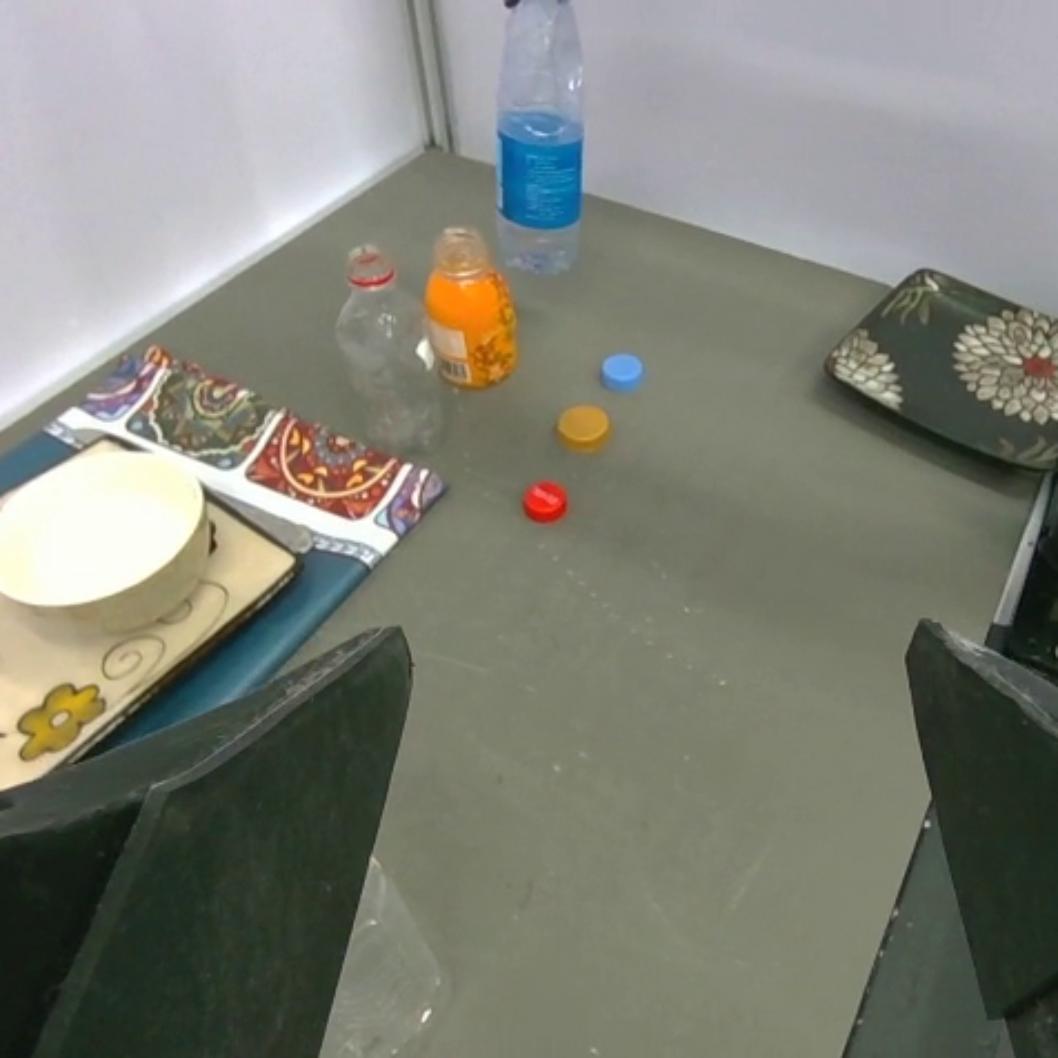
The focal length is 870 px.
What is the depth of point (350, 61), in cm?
85.6
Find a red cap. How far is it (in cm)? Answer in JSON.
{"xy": [545, 501], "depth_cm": 60.2}
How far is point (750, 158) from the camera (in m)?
0.831
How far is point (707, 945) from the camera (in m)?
0.429
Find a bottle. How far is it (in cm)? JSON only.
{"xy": [541, 76], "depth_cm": 58.5}
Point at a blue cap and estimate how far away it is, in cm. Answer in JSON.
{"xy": [625, 372], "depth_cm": 70.1}
